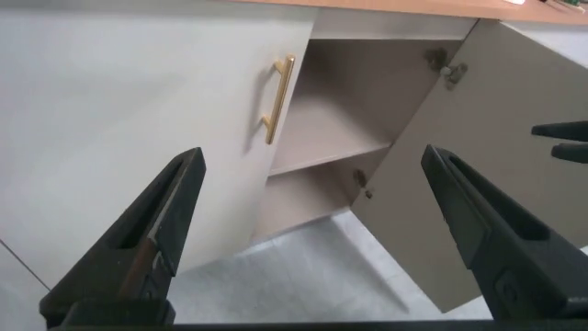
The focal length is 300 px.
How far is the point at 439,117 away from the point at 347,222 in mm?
523

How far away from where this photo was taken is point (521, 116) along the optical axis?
0.528m

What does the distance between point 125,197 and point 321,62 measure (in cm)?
69.5

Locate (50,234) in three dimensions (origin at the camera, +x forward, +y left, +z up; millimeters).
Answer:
(378, 312, -84)

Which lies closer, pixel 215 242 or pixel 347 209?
pixel 215 242

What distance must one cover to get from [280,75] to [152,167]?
0.671 ft

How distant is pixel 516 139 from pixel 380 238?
0.457 meters

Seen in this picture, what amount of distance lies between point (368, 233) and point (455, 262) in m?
0.354

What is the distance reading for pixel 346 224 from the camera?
1.044 meters

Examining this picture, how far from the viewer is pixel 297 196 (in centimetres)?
92.0

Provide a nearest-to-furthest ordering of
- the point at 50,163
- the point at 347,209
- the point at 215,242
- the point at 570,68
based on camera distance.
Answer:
the point at 50,163 < the point at 570,68 < the point at 215,242 < the point at 347,209

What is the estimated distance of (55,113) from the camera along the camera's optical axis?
0.883 feet

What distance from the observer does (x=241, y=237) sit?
715mm

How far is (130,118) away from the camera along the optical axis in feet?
1.033

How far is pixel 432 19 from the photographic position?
1.498 ft

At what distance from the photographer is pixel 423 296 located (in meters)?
0.973

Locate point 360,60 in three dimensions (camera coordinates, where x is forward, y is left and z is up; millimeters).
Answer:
(789, -178, 289)

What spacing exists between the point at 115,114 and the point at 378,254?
36.35 inches

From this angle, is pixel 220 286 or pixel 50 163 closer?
pixel 50 163

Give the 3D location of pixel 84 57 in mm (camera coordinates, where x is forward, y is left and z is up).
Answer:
(246, 175, 93)

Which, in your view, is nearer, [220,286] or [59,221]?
[59,221]

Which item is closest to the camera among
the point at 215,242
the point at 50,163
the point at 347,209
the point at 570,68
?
the point at 50,163

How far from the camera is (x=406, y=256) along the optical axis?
0.833 metres
